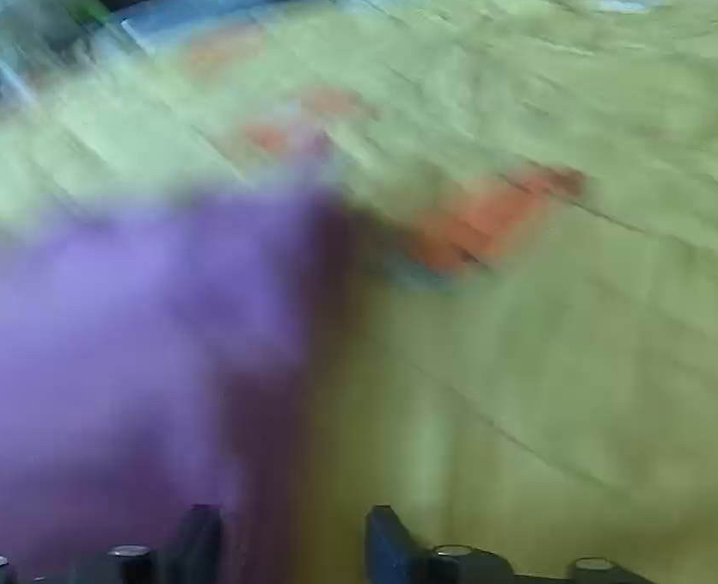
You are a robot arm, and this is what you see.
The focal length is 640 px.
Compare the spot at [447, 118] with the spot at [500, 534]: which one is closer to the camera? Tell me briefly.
Pretty sure it's the spot at [500, 534].
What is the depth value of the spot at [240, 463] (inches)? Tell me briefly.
Close to 7.3 inches.
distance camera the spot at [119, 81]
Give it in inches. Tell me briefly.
Estimated at 33.0 inches.
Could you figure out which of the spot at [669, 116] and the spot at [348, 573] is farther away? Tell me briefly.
It would be the spot at [669, 116].
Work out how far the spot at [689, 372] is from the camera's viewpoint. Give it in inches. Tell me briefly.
Its depth is about 6.7 inches.
